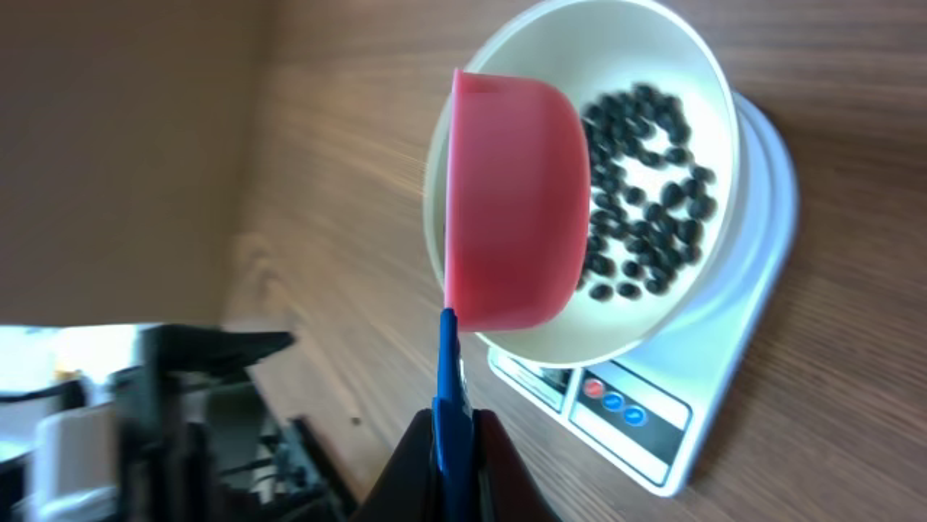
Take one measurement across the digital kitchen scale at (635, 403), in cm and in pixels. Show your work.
Actual span ≈ 18.2 cm
Edge pixels: (572, 433), (797, 199)
Span in pixels = √((797 − 572)² + (433 − 199)²) = 325 px
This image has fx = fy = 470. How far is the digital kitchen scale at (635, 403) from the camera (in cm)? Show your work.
Depth = focal length × actual span / span in pixels = 470 × 18.2 / 325 = 26.3 cm
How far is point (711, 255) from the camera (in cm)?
16.0
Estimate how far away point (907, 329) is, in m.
0.198
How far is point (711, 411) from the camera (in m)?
0.237
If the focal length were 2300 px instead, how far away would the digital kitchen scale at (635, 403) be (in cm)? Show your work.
Depth = focal length × actual span / span in pixels = 2300 × 18.2 / 325 = 128.8 cm
